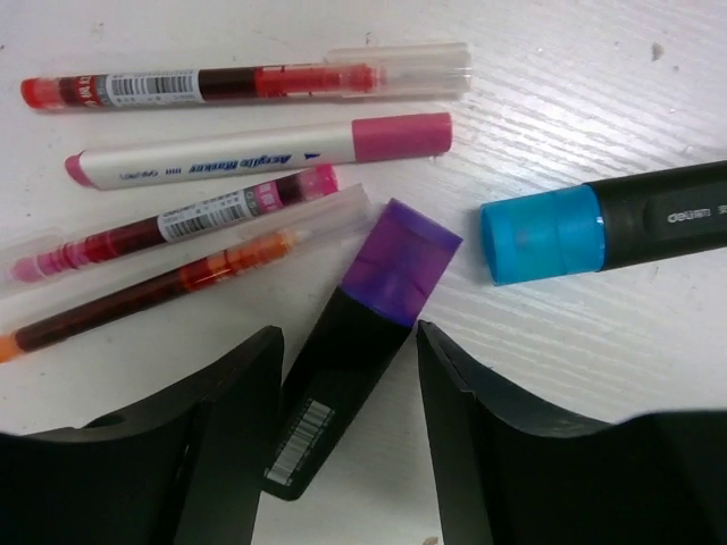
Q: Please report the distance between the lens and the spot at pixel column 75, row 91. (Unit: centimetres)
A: Roughly 13.9 cm.
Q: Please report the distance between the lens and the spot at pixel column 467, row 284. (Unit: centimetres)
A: Roughly 14.8 cm.
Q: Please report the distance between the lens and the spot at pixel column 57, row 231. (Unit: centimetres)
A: Roughly 15.1 cm.
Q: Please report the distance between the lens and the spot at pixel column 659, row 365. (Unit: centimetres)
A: Roughly 14.8 cm.
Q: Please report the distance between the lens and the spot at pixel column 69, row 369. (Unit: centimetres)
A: Roughly 15.6 cm.
